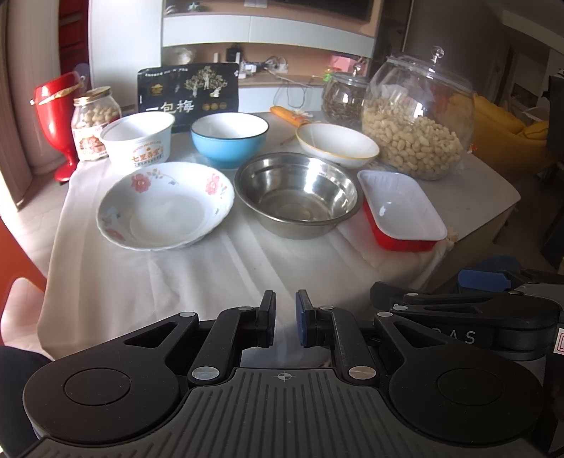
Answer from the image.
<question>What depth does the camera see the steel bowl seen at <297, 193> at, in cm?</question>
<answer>Close to 41.9cm.</answer>
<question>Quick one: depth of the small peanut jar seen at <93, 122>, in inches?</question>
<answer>About 16.1in from the camera.</answer>
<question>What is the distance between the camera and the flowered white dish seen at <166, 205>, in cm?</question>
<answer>36.2cm or so.</answer>
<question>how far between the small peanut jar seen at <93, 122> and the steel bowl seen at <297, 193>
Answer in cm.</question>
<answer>Around 44.2cm.</answer>
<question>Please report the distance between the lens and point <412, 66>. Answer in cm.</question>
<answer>It's roughly 42.6cm from the lens.</answer>
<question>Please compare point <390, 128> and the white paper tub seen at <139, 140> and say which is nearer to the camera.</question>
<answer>The white paper tub seen at <139, 140> is closer.</answer>
